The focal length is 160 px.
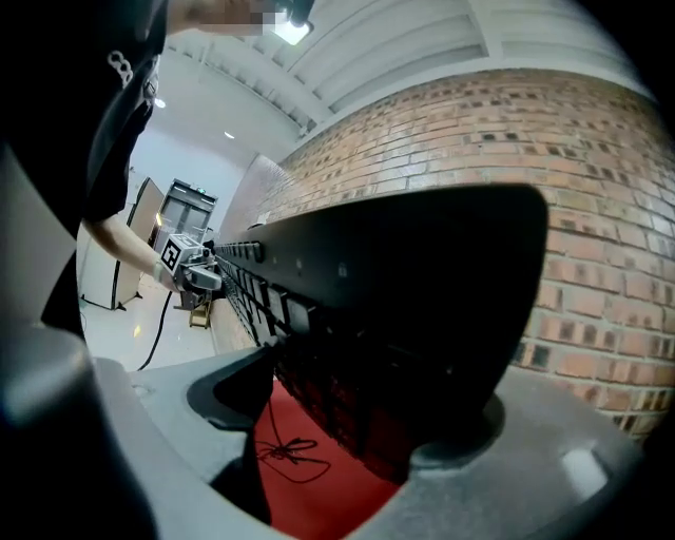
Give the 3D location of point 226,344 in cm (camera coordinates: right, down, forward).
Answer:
(-110.8, 72.9, 131.5)

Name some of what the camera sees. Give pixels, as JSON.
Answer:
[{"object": "thin black cable", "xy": [280, 452]}, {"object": "keyboard", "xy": [422, 307]}]

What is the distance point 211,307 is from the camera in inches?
89.36

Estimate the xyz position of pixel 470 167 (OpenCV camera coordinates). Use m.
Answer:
(0.397, -0.311, 0.348)

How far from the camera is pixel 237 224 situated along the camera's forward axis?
2400 mm

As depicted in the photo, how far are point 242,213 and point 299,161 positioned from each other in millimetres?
1713

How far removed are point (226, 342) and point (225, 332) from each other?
0.390ft

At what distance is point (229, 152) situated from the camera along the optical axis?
3946 millimetres

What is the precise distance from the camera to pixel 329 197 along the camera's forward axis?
2.496ft

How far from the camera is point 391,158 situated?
22.19 inches

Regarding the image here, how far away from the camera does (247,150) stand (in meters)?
4.24

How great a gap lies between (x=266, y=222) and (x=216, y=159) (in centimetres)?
519.7

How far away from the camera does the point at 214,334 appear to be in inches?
69.58

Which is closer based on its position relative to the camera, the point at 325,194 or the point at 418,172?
the point at 418,172

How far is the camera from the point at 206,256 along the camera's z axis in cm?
31.1

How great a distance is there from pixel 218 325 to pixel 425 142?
2492 millimetres

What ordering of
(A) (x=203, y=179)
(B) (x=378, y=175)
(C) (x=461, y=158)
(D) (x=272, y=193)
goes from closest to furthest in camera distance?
(C) (x=461, y=158) → (B) (x=378, y=175) → (D) (x=272, y=193) → (A) (x=203, y=179)

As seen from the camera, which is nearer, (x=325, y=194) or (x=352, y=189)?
(x=352, y=189)
